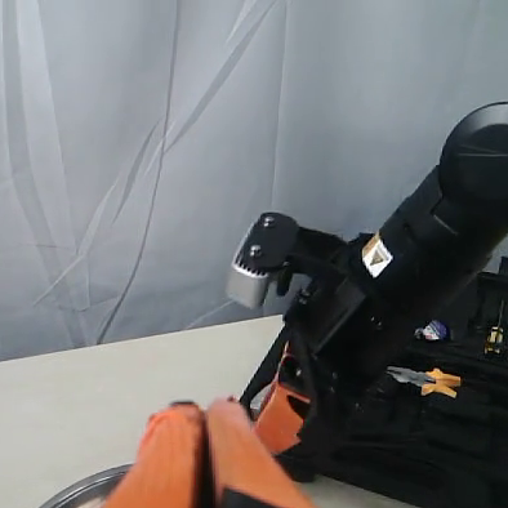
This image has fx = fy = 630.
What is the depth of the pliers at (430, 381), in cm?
63.0
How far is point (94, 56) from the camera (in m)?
0.664
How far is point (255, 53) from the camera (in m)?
0.719
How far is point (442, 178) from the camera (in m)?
0.359
